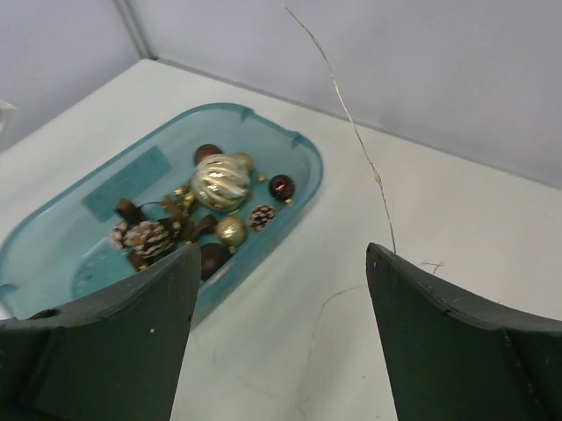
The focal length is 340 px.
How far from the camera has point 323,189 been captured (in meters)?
0.49

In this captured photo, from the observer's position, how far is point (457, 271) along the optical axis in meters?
0.39

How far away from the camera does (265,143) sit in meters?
0.48

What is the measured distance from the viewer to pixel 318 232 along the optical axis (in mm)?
446

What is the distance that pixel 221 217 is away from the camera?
1.533ft

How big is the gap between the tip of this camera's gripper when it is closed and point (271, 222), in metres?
0.21

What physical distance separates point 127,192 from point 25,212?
19.8cm

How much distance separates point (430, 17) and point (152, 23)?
1.921 ft

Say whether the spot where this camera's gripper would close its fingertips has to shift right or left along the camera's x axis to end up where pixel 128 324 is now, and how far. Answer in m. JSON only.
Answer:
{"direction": "left", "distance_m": 0.036}

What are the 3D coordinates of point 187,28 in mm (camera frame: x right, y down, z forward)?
(-193, -365, 674)

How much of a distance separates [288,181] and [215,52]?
0.38 m

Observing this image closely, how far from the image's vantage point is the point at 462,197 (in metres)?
0.45

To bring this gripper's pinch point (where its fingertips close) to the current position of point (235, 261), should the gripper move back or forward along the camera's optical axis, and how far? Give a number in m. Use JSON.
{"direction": "forward", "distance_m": 0.192}

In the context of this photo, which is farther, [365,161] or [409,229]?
[365,161]

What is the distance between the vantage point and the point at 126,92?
710 millimetres

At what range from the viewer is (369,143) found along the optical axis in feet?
1.75

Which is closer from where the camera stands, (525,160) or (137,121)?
(525,160)

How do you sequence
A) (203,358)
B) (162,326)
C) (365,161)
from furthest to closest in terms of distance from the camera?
(365,161)
(203,358)
(162,326)

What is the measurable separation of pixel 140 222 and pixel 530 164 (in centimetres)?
52.9

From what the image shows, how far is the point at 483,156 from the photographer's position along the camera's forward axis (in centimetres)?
49.3

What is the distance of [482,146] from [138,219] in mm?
485

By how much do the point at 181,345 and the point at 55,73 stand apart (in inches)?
30.65

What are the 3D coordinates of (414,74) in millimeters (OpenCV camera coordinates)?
(178, -189, 467)

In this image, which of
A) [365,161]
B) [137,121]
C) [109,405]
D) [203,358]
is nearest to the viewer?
[109,405]

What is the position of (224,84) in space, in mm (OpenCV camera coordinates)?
(-120, -255, 681)

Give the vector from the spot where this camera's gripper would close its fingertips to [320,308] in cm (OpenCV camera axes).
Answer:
(4.2, 9.0, 23.5)

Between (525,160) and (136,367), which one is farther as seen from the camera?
(525,160)
